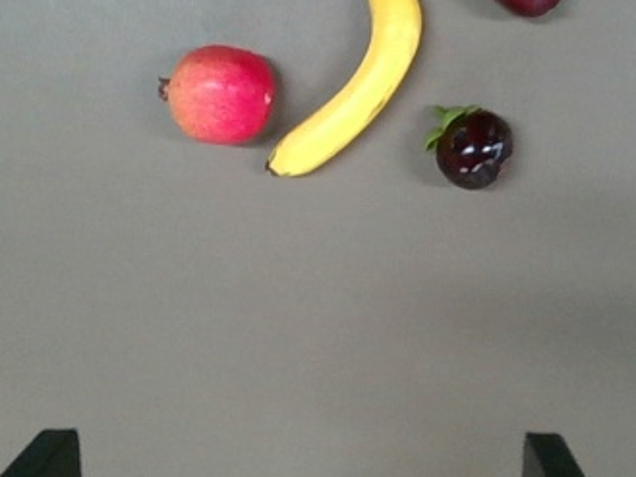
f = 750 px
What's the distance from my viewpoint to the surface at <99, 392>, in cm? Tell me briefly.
It's 67.8cm away.
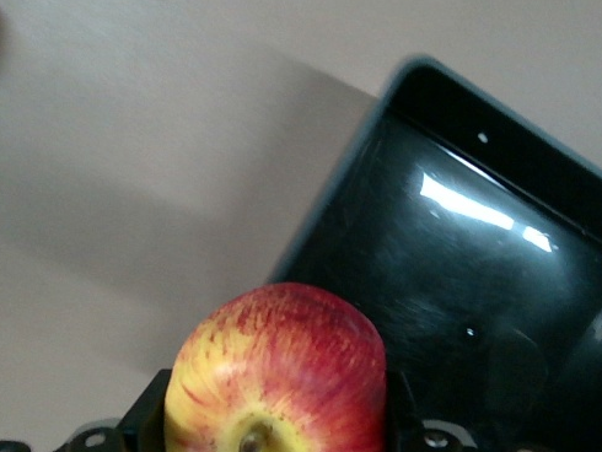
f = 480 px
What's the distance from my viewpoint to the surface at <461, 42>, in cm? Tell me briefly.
It's 32.2cm away.
